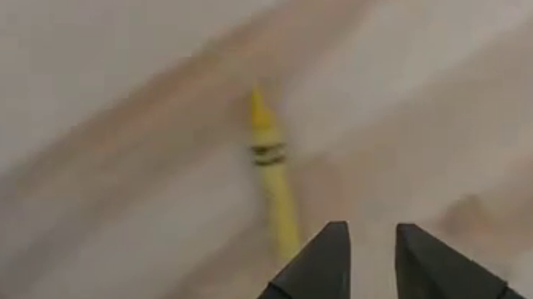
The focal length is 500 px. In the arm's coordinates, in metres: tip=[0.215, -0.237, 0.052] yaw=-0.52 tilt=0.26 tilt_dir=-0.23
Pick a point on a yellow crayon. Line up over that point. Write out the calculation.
Yellow crayon: at (268, 140)
Going straight down, the gripper lands at: (317, 171)
Gap right in the image: about -0.016 m
Gap up in the image: about 0.013 m
Image right, in the arm's axes = (cos(yaw), sin(yaw)) = (cos(-0.52), sin(-0.52)) = (0.868, -0.497)
Image up, in the arm's axes = (-sin(yaw), cos(yaw)) = (0.497, 0.868)
Move = gap right * image right + gap up * image up = -0.016 * (0.868, -0.497) + 0.013 * (0.497, 0.868) = (-0.007, 0.019) m
Goal = tip + move = (0.215, -0.237) + (-0.007, 0.019) = (0.208, -0.218) m
Distance to move = sqrt((-0.007)^2 + 0.019^2) = 0.02025 m
Lined up already (within 0.02 m)? 0.02025 >= 0.02, so no
